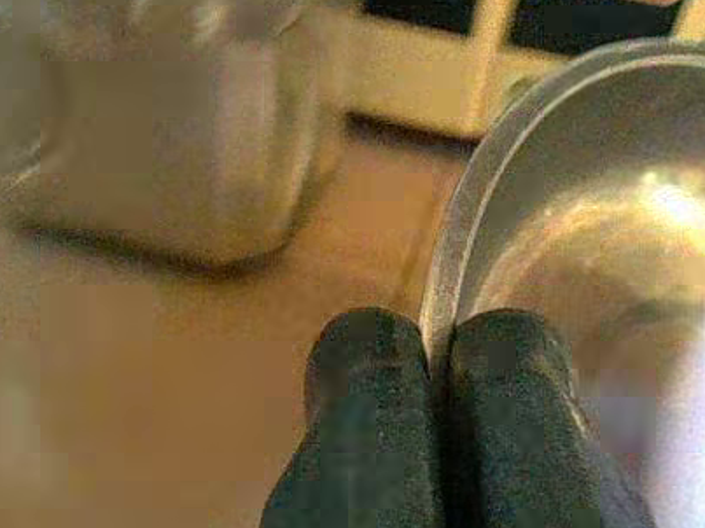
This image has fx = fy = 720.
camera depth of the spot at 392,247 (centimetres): 28.6
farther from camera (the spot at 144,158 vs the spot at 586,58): spot at 144,158
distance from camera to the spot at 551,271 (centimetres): 15.1
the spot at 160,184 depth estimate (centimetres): 22.3
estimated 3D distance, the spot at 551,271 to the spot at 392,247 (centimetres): 13.8
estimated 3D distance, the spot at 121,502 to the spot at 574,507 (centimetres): 14.6
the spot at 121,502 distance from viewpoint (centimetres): 17.5
